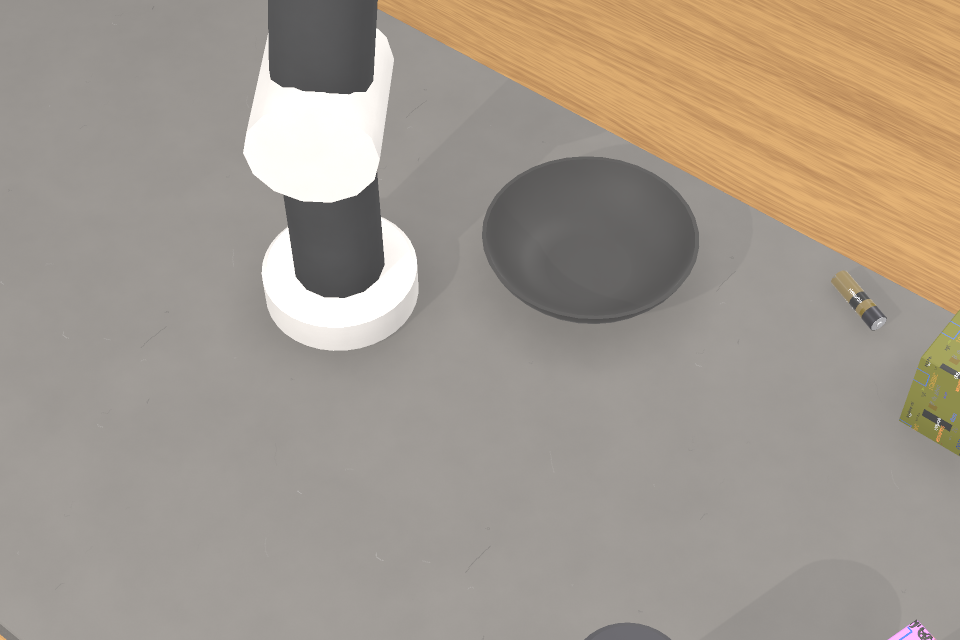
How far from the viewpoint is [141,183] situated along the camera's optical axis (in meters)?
1.24

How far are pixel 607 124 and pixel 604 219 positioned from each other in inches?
44.20

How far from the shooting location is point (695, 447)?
1084mm

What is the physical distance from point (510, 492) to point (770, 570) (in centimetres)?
17.9

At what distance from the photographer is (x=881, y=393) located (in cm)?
111.2

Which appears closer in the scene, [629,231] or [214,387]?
[214,387]

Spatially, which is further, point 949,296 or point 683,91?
point 683,91

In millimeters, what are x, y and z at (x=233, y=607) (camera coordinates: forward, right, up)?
(1010, -158, -184)

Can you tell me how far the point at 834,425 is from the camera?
3.592 ft

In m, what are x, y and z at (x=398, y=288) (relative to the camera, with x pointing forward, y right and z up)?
(1.129, -0.058, 0.023)

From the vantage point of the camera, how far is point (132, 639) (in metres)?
1.00

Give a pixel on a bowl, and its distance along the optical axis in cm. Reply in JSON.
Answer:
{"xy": [590, 239], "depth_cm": 119.8}

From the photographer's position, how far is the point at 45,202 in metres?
1.23

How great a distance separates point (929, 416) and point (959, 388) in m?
0.04

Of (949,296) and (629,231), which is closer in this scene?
(629,231)

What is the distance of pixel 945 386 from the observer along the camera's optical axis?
3.416ft

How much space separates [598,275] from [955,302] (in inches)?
42.01

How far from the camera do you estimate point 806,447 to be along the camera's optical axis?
42.66 inches
